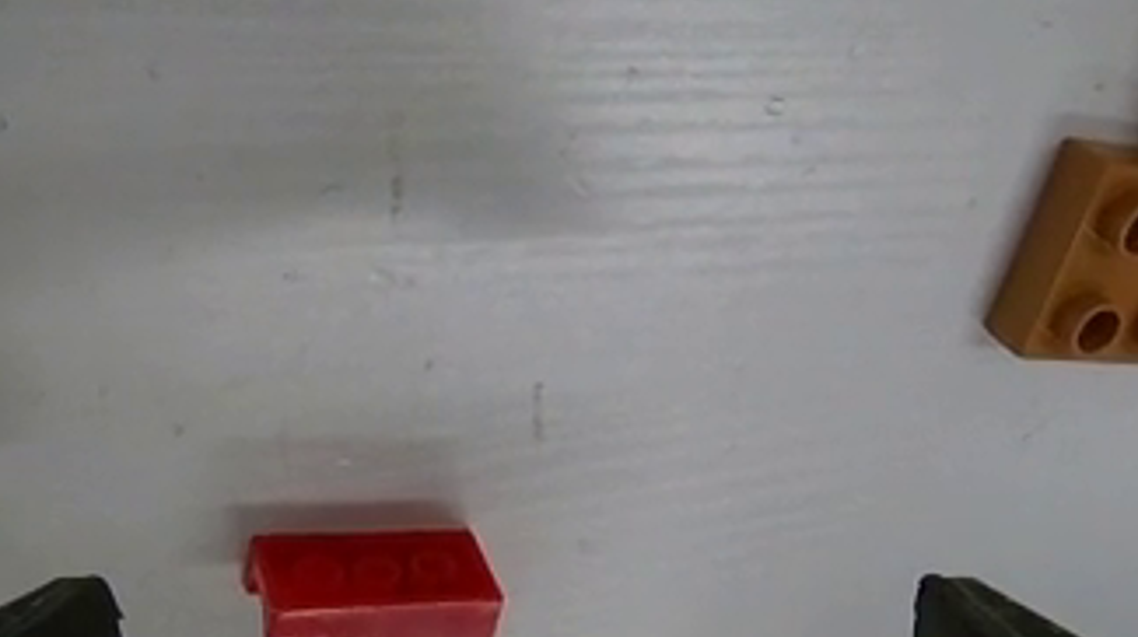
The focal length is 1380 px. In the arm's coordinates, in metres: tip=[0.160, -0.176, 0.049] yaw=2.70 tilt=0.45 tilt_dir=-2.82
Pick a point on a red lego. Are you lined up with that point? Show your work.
Red lego: at (397, 610)
Spot straight below the gripper: (412, 418)
Offset right in the image: about -0.007 m
Offset up in the image: about -0.021 m
Image right, in the arm's axes = (cos(yaw), sin(yaw)) = (cos(2.70), sin(2.70)) = (-0.904, 0.427)
Image up, in the arm's axes = (-sin(yaw), cos(yaw)) = (-0.427, -0.904)
Move = offset right * image right + offset up * image up = -0.007 * (-0.904, 0.427) + (-0.021) * (-0.427, -0.904) = (0.015, 0.016) m
Target = tip + move = (0.160, -0.176) + (0.015, 0.016) = (0.175, -0.160) m
Length of the move = sqrt(0.015^2 + 0.016^2) = 0.022 m
Lined up (within 0.02 m)? 0.022 >= 0.02, so no
